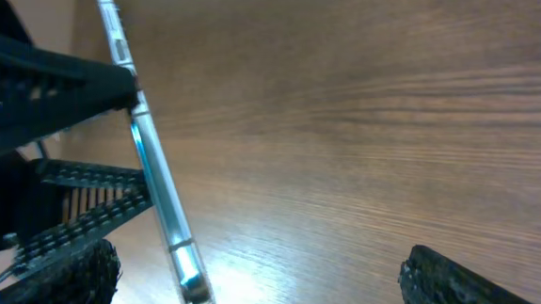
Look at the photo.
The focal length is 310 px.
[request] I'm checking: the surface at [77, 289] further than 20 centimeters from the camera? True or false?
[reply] False
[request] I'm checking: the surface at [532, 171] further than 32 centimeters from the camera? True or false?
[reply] False
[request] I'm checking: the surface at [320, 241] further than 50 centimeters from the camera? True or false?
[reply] False
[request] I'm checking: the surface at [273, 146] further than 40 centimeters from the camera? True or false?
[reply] False
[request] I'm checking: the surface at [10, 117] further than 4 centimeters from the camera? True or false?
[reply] True
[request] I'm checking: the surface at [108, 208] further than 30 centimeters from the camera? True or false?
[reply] False
